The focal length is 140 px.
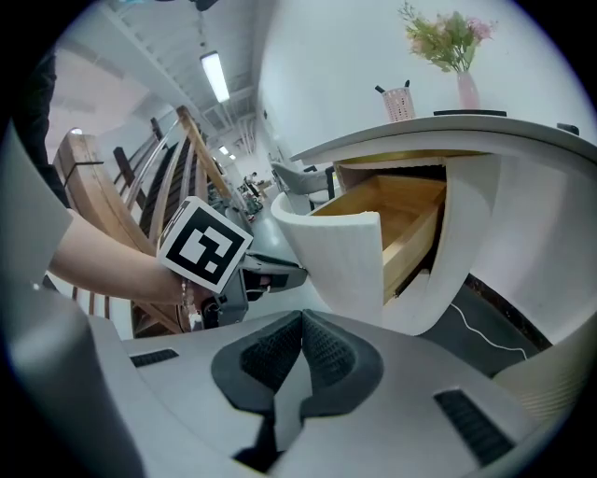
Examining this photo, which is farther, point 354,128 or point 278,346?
point 354,128

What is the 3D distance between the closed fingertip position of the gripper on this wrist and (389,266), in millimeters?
135

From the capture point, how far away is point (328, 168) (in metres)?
0.779

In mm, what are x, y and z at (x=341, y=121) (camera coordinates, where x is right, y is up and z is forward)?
(286, 831, 814)

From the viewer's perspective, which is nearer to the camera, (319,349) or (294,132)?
(319,349)

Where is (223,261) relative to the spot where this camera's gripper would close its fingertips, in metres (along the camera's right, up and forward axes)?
(-0.064, 0.032, 0.011)

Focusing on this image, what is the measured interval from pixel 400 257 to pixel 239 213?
2069 millimetres

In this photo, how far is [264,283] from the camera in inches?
6.61

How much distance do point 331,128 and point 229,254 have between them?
127.2 centimetres

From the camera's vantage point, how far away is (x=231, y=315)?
13.3 cm

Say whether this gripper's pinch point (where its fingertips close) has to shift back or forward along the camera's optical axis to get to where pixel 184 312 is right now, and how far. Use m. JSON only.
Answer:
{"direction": "forward", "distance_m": 0.027}

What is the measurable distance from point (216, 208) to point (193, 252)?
172.8cm

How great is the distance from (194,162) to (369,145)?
96.59 inches

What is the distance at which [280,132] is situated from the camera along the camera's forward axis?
213.0 cm

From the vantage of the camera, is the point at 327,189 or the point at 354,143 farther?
the point at 327,189

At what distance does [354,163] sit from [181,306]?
36.0 centimetres

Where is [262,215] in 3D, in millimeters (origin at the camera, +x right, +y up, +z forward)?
(-851, 503, 2971)

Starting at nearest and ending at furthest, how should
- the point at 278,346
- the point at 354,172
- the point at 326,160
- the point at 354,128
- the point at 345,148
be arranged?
1. the point at 278,346
2. the point at 345,148
3. the point at 326,160
4. the point at 354,172
5. the point at 354,128

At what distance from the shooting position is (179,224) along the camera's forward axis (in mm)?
95

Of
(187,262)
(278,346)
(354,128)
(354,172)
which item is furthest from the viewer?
(354,128)

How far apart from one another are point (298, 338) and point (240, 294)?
0.075 m

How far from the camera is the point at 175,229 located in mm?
93

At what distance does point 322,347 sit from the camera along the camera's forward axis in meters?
0.073

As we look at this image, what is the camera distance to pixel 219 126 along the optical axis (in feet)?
8.790

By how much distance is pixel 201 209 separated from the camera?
10.5 cm

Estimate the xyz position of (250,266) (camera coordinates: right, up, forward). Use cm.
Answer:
(-5.6, -3.1, 14.7)

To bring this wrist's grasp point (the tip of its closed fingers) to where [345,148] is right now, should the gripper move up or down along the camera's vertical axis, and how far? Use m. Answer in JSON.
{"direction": "up", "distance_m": 0.149}
